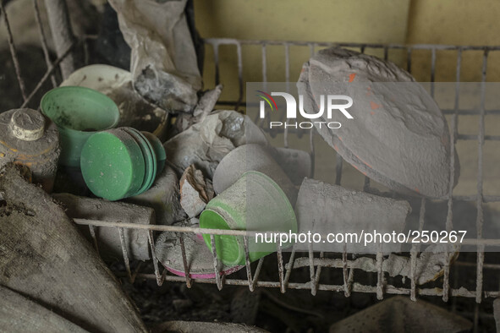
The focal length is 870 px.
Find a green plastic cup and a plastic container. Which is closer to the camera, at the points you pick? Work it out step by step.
Green plastic cup: pixel (249, 216), depth: about 89.4 cm
Plastic container: pixel (122, 97), depth: about 114.0 cm
Comparison: 89.4 < 114.0
Answer: green plastic cup
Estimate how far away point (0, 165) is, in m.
0.911
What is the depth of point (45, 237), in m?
0.884
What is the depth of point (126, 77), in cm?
116.4
